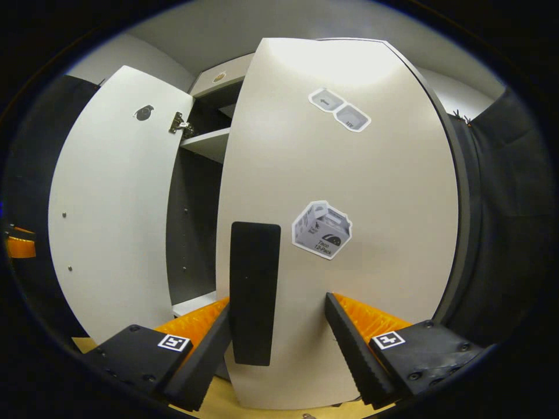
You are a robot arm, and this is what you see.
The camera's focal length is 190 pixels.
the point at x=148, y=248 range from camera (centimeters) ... 30
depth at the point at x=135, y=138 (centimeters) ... 26
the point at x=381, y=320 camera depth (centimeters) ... 8
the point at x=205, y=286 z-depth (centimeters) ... 46
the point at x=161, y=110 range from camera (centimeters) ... 29
